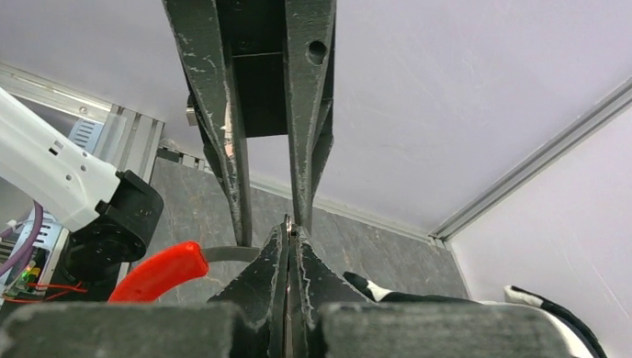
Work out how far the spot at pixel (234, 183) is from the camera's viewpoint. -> 6.2 inches.
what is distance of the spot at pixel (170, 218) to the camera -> 23.0 inches.
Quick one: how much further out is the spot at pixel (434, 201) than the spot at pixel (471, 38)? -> 11.3 inches.
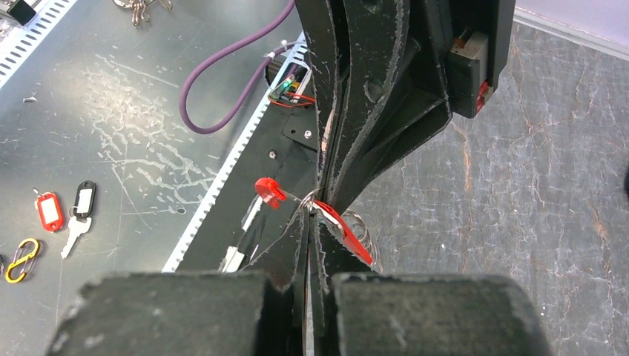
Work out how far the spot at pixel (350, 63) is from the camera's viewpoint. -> 4.5 inches.
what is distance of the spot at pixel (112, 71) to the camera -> 17.7 inches.
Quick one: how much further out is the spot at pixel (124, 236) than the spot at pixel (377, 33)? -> 11.4 inches.
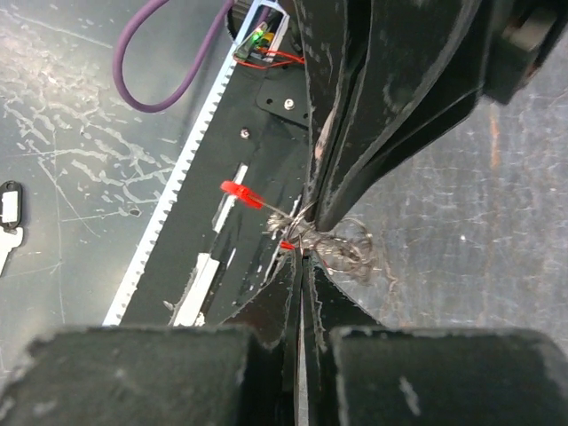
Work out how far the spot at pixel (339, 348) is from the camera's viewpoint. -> 1.4 inches.
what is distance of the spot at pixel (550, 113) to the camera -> 15.0 inches.
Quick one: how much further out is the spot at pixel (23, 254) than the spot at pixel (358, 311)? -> 11.8 inches.
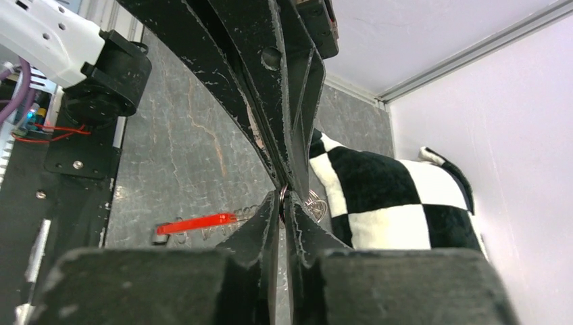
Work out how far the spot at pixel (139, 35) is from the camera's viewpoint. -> 19.4 inches.
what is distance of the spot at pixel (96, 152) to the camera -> 15.8 inches.
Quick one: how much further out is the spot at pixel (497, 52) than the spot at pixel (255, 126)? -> 22.7 inches.
